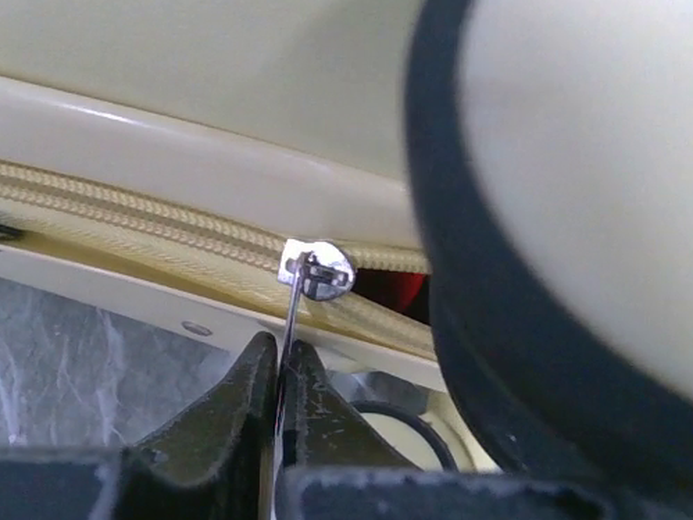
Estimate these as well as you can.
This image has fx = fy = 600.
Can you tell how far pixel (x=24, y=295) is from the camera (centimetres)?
About 22.3 cm.
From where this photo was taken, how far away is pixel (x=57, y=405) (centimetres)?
About 21.2 cm.
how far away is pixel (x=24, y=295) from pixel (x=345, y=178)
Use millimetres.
About 162 mm.
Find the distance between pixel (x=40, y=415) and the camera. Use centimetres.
About 21.0 cm.
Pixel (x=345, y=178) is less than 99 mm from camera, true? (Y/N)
N.
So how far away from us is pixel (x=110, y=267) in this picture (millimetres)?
About 143 mm.
